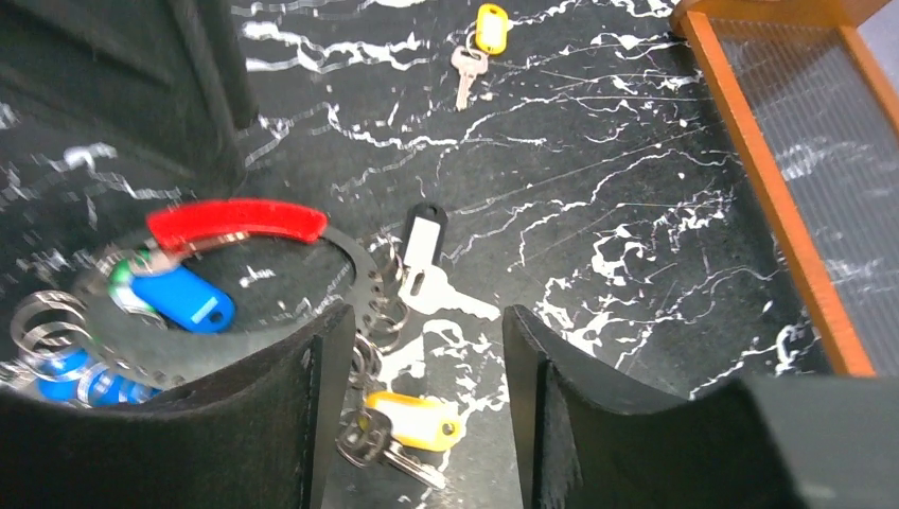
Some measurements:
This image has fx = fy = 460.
### If the blue key at 195,304 and the yellow key at 425,421 were accidentally swapped, on which side of the blue key at 195,304 would the yellow key at 425,421 then be, right or left?
Left

### To widen the gap between the yellow key at 425,421 and the blue key at 195,304 by moving only the yellow key at 425,421, should it be shoved left or right in the image?
Right

